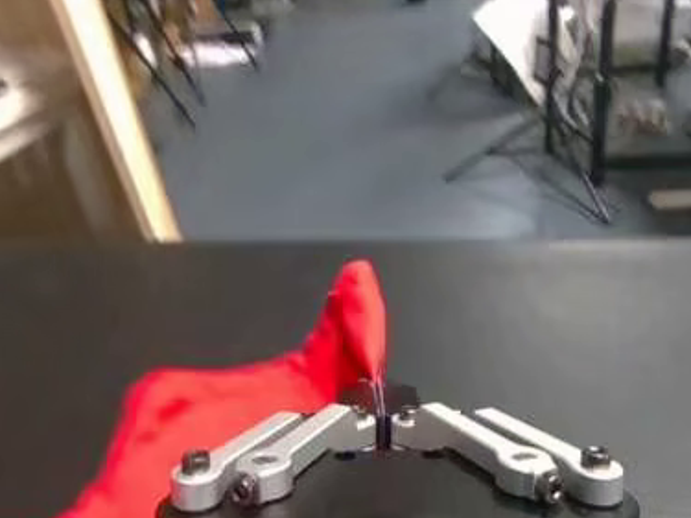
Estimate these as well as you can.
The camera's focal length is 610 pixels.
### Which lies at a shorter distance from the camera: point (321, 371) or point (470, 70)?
Point (321, 371).

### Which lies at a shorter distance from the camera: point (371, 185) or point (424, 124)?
Point (371, 185).

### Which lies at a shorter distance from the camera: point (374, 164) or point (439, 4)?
Point (374, 164).

